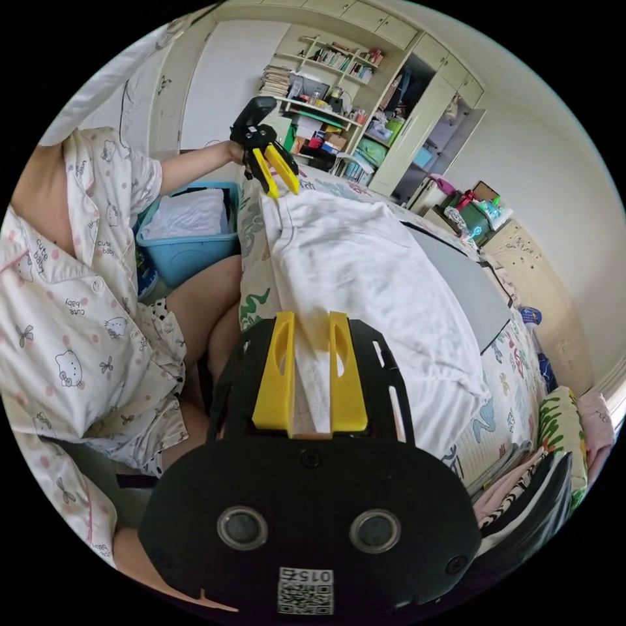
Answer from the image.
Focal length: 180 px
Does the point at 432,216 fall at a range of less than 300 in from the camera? Yep.
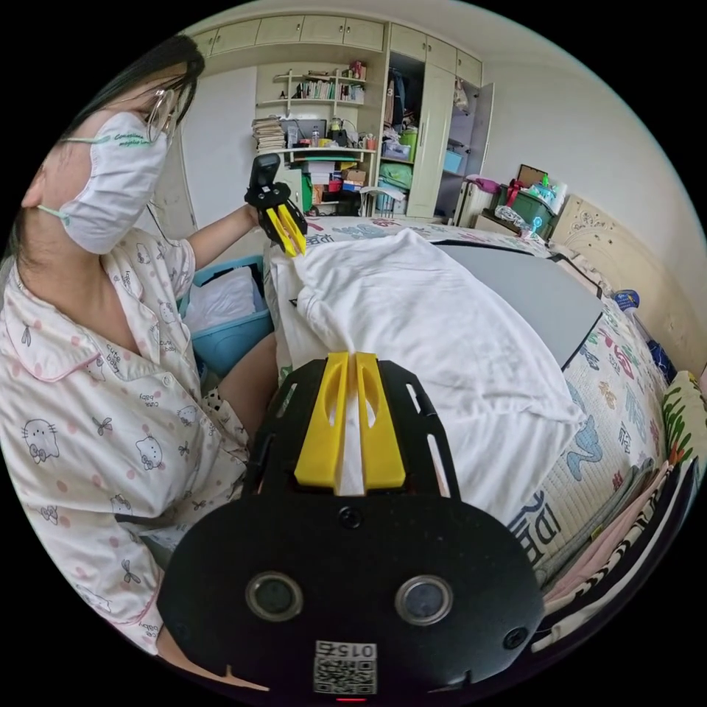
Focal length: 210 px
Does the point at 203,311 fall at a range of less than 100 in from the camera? Yep.
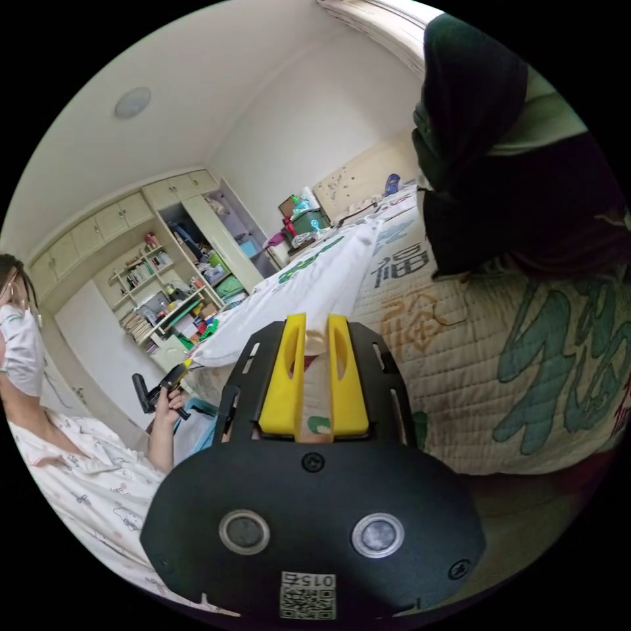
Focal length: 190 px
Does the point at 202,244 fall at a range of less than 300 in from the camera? Yep.
